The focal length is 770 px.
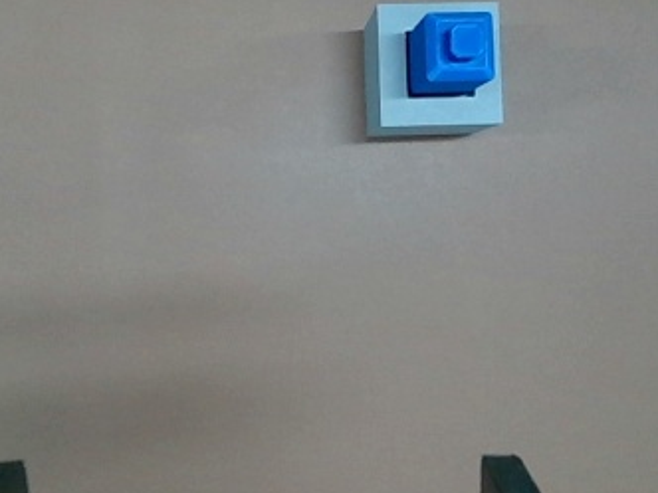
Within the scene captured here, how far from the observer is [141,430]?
620mm

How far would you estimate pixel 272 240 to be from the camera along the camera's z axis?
2.052ft

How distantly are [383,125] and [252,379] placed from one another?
0.231 m

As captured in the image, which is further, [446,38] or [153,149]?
[153,149]

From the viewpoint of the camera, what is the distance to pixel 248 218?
623 mm

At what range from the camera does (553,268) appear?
0.646 m

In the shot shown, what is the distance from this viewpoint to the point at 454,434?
2.106 feet

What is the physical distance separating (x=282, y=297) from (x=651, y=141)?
1.113 feet

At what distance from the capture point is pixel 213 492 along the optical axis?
0.626 m

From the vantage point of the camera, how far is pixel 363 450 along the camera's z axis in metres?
0.636

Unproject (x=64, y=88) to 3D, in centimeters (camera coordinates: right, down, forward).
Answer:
(-21.5, -12.9, 60.6)

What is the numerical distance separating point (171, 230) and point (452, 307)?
0.785 feet

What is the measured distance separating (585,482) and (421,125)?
33.3cm

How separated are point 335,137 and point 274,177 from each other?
60 mm

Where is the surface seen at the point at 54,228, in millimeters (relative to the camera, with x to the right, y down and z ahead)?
(-221, -15, 610)

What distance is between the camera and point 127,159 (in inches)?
24.14

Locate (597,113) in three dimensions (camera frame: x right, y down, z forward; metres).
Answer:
(0.227, -0.113, 0.645)

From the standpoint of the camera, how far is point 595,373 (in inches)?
25.64

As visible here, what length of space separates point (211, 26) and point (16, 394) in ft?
1.102

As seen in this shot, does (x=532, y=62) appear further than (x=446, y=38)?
Yes

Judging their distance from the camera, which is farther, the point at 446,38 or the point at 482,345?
the point at 482,345
